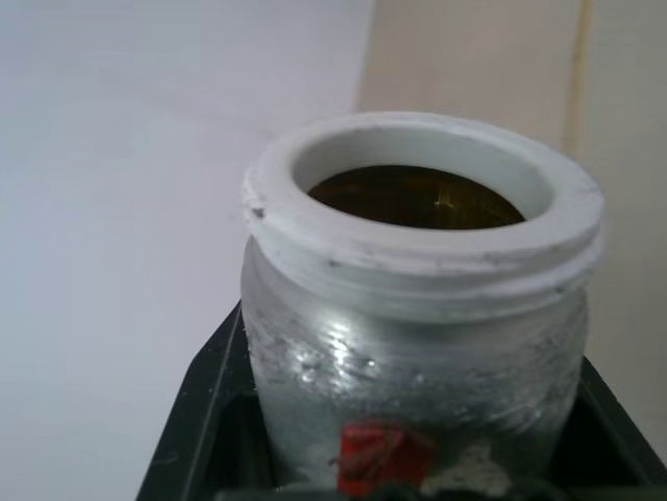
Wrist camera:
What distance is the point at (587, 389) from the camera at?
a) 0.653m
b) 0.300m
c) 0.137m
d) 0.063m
d
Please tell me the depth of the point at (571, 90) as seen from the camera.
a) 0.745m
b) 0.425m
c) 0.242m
c
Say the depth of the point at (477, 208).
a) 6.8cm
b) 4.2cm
a
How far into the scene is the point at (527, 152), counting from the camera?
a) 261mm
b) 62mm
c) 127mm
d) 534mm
b
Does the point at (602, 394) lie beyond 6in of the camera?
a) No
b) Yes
a
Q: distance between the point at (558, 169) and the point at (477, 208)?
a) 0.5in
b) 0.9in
a
